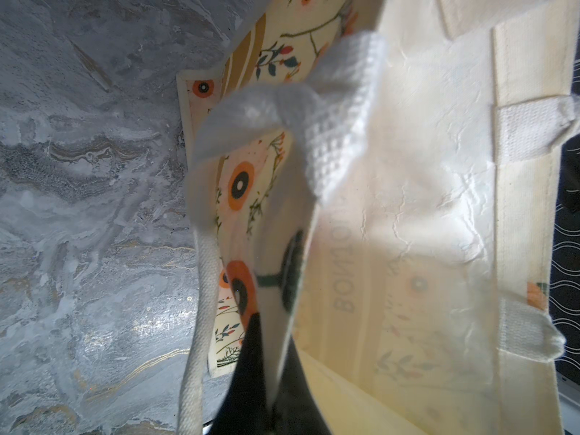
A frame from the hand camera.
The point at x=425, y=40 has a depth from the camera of 15.1 centimetres.
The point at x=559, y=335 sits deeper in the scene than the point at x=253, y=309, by 12.2 centimetres.
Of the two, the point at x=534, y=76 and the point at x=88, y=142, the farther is the point at x=88, y=142.
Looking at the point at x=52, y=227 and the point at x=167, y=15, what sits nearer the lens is the point at x=52, y=227.
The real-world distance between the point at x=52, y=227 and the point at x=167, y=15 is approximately 25.8 centimetres.
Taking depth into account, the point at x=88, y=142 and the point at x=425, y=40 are 31.1 centimetres apart.
